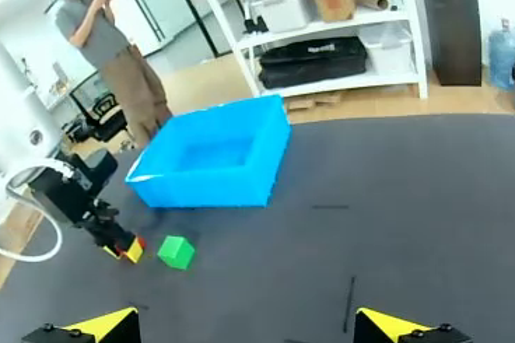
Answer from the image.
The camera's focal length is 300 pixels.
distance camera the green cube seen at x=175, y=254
about 35.3 centimetres
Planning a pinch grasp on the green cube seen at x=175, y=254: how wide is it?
about 4.6 centimetres
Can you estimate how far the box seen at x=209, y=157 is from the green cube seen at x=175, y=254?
about 21.6 centimetres
